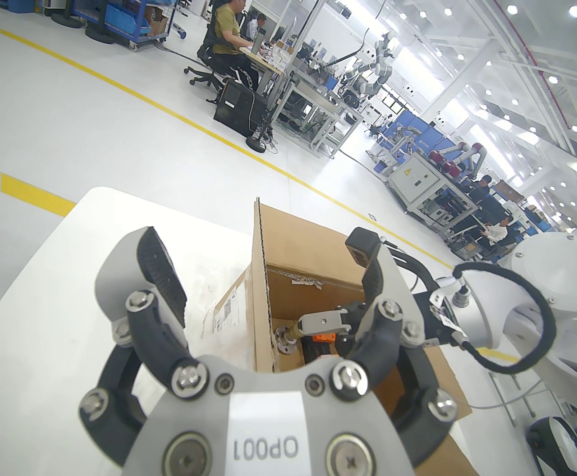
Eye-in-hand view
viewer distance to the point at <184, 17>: 4.91 m
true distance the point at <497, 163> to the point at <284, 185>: 7.45 m
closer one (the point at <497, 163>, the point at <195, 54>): the point at <195, 54>
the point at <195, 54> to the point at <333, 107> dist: 2.56 m
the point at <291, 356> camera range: 0.42 m
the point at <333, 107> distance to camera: 3.28 m
